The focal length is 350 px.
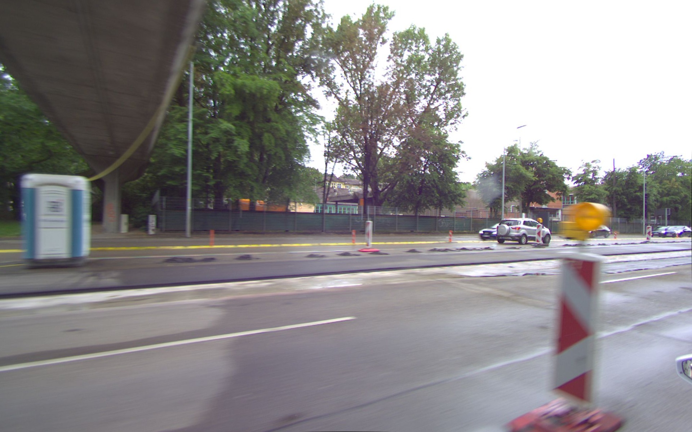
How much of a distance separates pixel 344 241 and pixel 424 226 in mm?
18381

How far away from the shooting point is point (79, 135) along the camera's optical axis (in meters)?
16.8

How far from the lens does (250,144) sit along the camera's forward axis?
25.8 m

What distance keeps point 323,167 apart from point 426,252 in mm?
16712

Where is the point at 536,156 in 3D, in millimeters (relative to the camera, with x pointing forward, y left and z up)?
(41683, -22119, 7042)

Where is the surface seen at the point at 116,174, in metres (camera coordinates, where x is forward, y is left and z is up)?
(22.75, 14.86, 2.69)

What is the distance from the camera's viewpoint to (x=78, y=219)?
925 cm

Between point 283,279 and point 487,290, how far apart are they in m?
4.53

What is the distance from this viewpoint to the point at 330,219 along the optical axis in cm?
2961

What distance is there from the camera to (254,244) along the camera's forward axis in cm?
1589

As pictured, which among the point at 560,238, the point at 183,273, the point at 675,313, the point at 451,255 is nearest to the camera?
the point at 675,313

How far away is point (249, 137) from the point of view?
80.7ft

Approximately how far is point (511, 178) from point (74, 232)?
41.1m

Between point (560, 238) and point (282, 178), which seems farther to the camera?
point (282, 178)

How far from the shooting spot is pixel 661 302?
665 cm

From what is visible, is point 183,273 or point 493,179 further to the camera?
point 493,179

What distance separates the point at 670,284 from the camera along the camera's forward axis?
28.1 feet

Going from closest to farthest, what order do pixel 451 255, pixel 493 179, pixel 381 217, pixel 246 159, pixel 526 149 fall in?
pixel 451 255, pixel 246 159, pixel 381 217, pixel 493 179, pixel 526 149

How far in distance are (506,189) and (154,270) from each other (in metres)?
38.3

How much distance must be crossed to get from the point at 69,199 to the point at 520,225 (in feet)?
72.4

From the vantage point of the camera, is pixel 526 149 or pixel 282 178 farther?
pixel 526 149

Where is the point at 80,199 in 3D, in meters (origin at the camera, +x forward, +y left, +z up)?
(9.30, 7.04, 0.48)

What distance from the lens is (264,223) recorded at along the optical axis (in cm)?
2679
